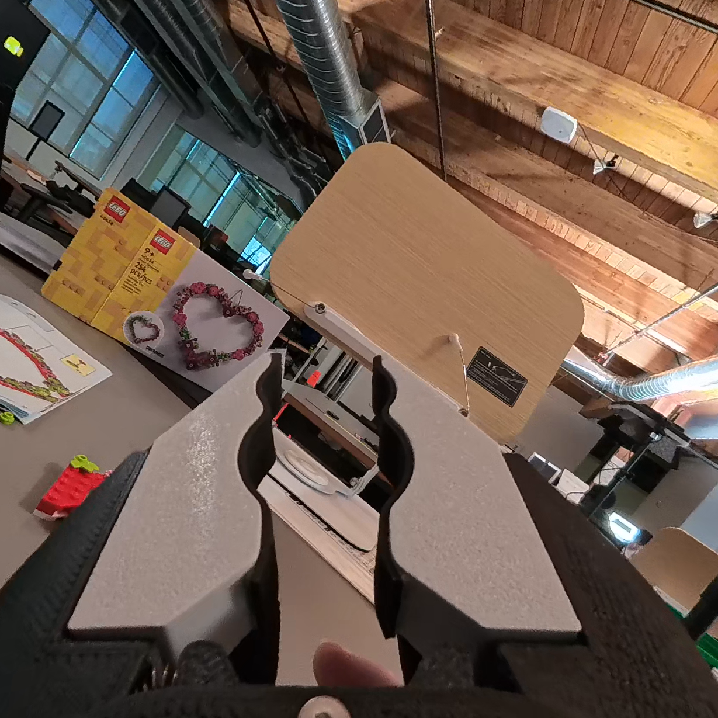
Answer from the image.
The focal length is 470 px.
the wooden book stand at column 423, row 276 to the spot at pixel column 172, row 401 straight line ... 31 centimetres
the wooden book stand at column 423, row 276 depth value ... 55 centimetres
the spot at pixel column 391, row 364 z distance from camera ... 13 centimetres
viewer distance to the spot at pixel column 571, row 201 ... 456 centimetres
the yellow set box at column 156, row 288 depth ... 53 centimetres
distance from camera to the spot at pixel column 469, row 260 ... 57 centimetres
